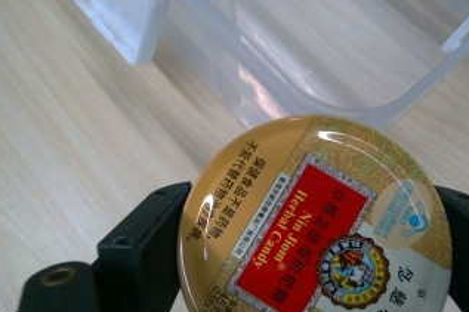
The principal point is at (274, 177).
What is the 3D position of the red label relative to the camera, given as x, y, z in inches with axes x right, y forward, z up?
(0.4, 3.1, -0.3)
